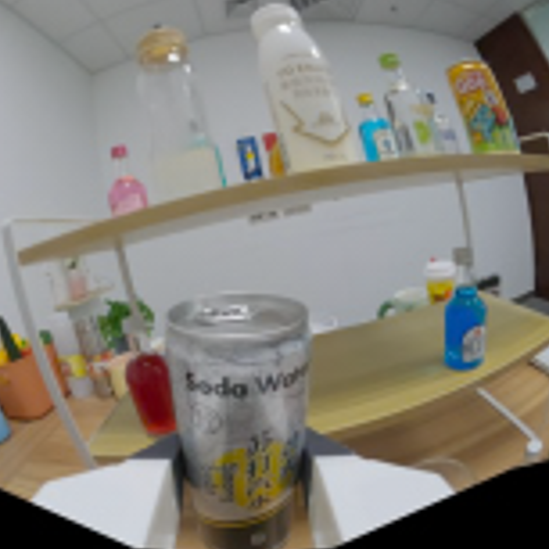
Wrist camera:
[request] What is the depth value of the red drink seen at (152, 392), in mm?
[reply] About 206 mm.
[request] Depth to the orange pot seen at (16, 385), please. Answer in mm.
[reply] Maybe 469 mm.
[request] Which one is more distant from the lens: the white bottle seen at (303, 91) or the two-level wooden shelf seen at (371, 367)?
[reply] The two-level wooden shelf is the more distant one.
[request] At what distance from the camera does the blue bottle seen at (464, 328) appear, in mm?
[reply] I'd estimate 214 mm.
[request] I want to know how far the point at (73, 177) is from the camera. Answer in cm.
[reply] I'd say 146.7 cm.
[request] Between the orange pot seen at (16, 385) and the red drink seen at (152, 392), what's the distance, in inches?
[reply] The distance is about 21.7 in.
